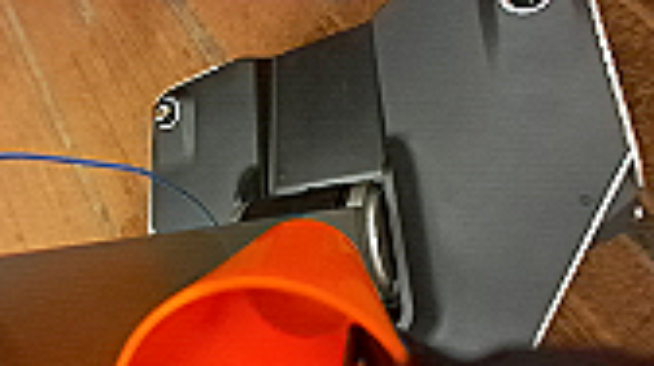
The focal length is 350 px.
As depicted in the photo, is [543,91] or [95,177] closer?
[543,91]

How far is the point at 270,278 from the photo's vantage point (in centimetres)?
9.9

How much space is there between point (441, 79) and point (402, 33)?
0.268 feet

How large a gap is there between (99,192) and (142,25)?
1.696 ft

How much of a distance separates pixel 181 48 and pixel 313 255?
3.258 feet

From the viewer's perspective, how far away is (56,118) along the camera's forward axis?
118.7cm

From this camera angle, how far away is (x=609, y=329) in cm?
55.9

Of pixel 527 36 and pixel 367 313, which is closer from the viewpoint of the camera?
pixel 367 313

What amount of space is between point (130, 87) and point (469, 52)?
3.212ft

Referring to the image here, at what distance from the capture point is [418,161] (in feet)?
1.346

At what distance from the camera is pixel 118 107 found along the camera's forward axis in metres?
1.053

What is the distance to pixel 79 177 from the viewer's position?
1.120 metres

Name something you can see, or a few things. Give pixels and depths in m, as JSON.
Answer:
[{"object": "raised rectangular block", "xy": [321, 118], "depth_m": 0.517}]

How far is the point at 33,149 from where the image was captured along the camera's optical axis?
4.134 feet

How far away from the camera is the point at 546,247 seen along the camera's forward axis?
1.169 feet

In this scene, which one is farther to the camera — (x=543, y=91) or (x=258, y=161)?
(x=258, y=161)

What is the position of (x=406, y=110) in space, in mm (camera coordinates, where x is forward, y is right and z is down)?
(424, 97, -87)

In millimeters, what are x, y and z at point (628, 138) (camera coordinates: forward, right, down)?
(334, 288, -42)
